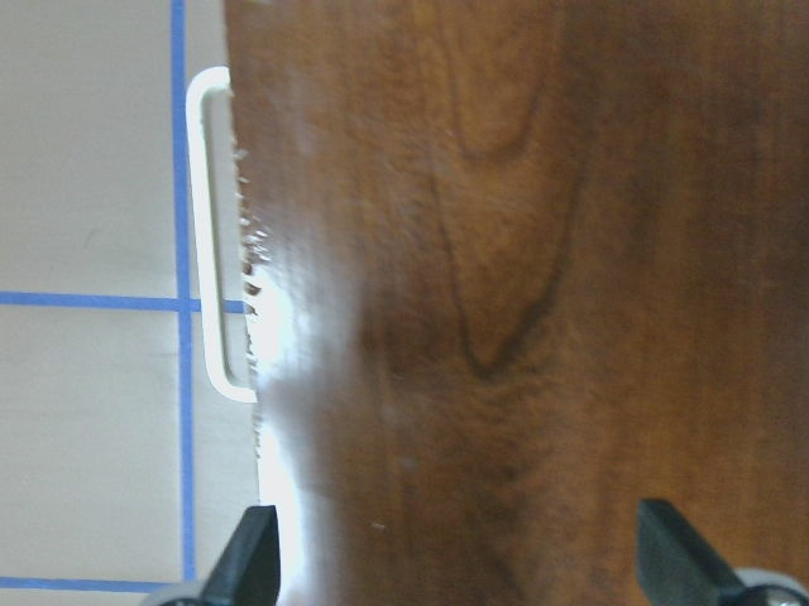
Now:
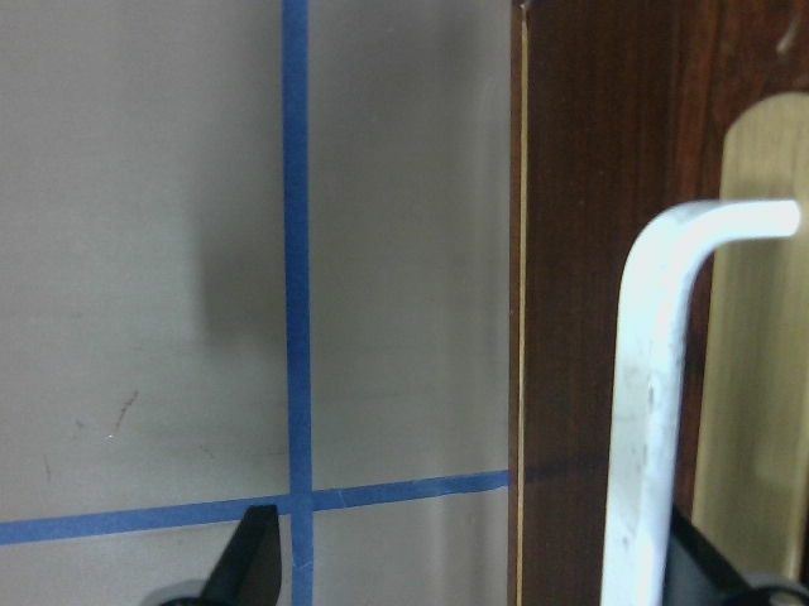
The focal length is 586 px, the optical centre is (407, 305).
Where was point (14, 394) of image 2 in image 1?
[39, 224]
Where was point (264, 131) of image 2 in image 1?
[164, 87]
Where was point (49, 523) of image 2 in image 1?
[53, 297]
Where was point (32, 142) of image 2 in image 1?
[52, 95]
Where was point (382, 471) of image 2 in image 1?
[234, 292]
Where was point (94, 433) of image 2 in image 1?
[76, 249]
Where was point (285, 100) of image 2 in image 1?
[175, 70]
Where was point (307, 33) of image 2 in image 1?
[187, 33]
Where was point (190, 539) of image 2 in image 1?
[123, 318]
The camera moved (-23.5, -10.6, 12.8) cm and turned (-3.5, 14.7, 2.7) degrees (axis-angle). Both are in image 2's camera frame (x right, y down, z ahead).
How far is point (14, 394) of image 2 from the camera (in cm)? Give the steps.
Match in image 1: (39, 224)
Lens distortion: small
Corrected for the turn = (39, 224) rotated by (3.5, -14.7, -2.7) degrees = (-230, 189)
Parallax in x = -230 - 14 = -244 px
Pixels from centre = -230 - 407 = -637 px
Depth = (focal length * move right - pixels from centre * move ahead) / parallax = (586 * (-23.5) - (-637) * 12.8) / (-244) = (-13771 - (-8153.6)) / (-244) = -5617.4 / (-244) = 23.0 cm
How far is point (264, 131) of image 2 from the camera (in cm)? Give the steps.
Match in image 1: (164, 87)
Lens distortion: small
Corrected for the turn = (164, 87) rotated by (3.5, -14.7, -2.7) degrees = (-63, 23)
Parallax in x = -63 - 264 = -327 px
Pixels from centre = -63 - 407 = -470 px
Depth = (focal length * move right - pixels from centre * move ahead) / parallax = (586 * (-23.5) - (-470) * 12.8) / (-327) = (-13771 - (-6016)) / (-327) = -7755 / (-327) = 23.7 cm
